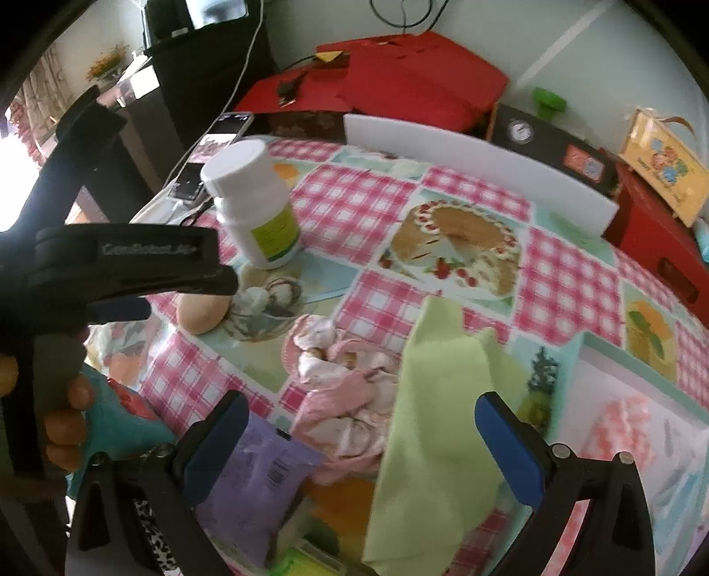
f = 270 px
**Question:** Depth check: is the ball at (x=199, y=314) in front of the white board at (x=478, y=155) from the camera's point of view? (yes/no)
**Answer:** Yes

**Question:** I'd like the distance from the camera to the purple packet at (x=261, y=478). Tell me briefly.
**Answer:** About 12.4 centimetres.

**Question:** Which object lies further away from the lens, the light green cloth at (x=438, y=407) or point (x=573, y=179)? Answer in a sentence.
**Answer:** It would be point (x=573, y=179).

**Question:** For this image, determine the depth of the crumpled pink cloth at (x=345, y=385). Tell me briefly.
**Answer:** Maybe 14.3 centimetres.

